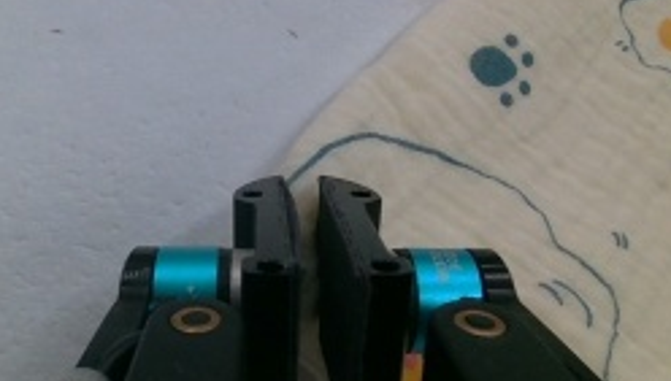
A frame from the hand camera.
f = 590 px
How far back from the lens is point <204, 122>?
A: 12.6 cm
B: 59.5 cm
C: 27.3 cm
A
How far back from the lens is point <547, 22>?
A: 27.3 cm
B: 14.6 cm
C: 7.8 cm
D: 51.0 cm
B
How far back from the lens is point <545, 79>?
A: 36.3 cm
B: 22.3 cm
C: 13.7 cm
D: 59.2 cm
C
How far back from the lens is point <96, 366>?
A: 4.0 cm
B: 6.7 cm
B
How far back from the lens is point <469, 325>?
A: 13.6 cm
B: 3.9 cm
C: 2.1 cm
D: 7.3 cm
D
